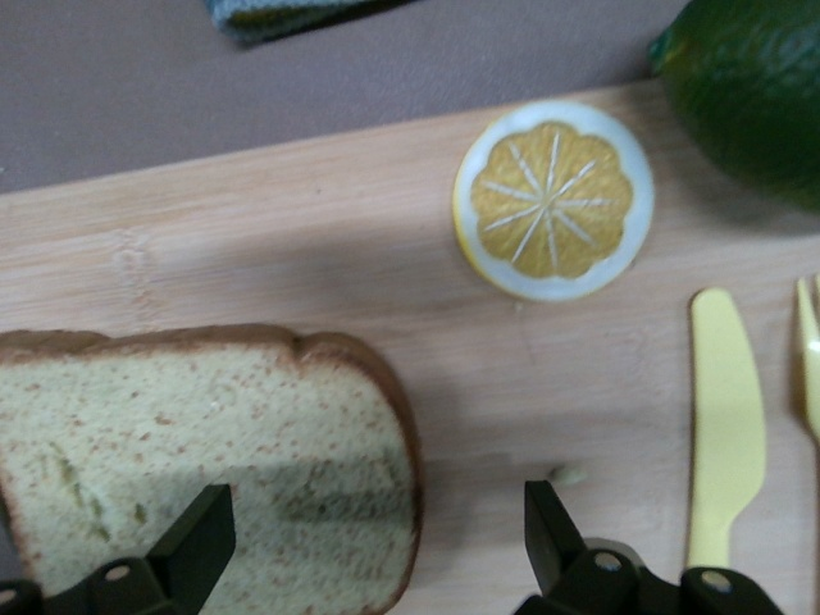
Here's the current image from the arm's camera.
Input: If the robot grabbed at the view's centre and missed the slice at x=554, y=195, which way should the next attempt move, left or right?
Options: right | left
Output: right
Input: If a vertical line through the gripper splits the frame and I delete the piece holding the yellow knife at x=730, y=422, is it the left or right piece that gets deleted?
Options: right | left
Output: right
Input: Gripper yanks the slice at x=554, y=195 sideways, camera view: which way does it go, left or right?
Options: right | left
Output: left
Input: Is the yellow knife at x=730, y=422 closer to the left or right edge of the photo?
Options: left | right
Output: right
Input: Printing this photo line by line beginning at the top, would the slice at x=554, y=195 start printing later than the yellow knife at x=730, y=422?
Options: yes | no
Output: no
